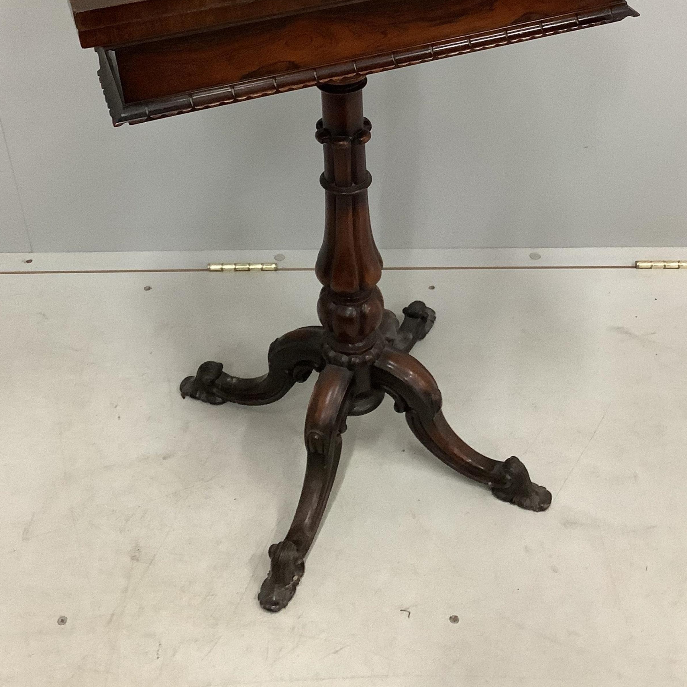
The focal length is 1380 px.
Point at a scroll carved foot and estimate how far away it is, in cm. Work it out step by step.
Pixel: (312, 485)
Edges: (275, 611), (343, 370)
Span in pixels = √((343 - 275)² + (611 - 370)²) = 250 px
True span ≈ 26.9 cm
Distance from the camera = focal length · true span / span in pixels = 1380 · 26.9 / 250 = 148.5 cm
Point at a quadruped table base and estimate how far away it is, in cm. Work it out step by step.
Pixel: (350, 357)
Edges: (289, 601), (340, 84)
Span in pixels = √((340 - 289)² + (601 - 84)²) = 520 px
True span ≈ 56.4 cm
Distance from the camera = focal length · true span / span in pixels = 1380 · 56.4 / 520 = 149.7 cm
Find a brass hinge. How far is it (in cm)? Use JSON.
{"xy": [671, 265], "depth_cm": 187.4}
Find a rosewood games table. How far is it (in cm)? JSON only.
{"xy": [331, 22], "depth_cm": 117.1}
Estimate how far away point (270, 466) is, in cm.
158.5
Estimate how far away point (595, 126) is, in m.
1.814
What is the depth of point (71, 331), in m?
1.802
